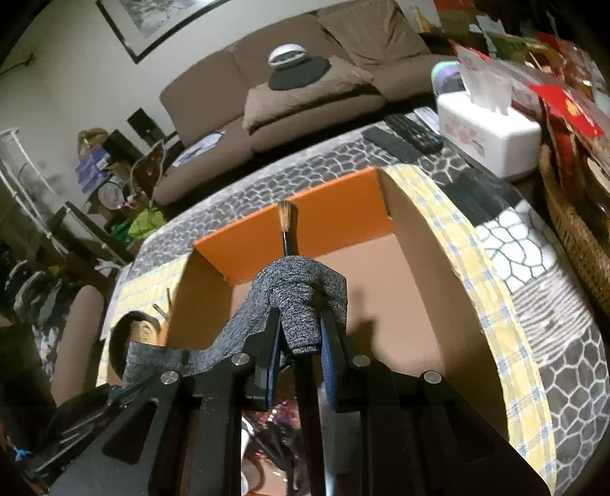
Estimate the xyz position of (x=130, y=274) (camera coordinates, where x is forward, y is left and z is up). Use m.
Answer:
(0.552, 0.490, -0.061)

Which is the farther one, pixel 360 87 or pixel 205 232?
pixel 360 87

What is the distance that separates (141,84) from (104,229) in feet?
3.997

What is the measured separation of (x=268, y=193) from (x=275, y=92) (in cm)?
61.8

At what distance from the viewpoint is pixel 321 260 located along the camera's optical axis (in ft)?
0.951

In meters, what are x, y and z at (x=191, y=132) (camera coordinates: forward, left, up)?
(1.331, 0.739, 0.827)

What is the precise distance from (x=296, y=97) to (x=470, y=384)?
95.9 centimetres

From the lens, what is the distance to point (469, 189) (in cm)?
25.4

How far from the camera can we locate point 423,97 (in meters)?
0.764

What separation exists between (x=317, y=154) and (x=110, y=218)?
179.9cm

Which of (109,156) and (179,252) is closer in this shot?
(179,252)

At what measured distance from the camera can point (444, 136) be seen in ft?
1.028

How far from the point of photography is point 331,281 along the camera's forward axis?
128 millimetres

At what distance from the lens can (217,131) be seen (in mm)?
1187

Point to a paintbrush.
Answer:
(287, 225)

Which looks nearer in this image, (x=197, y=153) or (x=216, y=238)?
(x=216, y=238)

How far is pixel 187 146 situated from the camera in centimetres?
137.7

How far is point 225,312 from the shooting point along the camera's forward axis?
0.292m
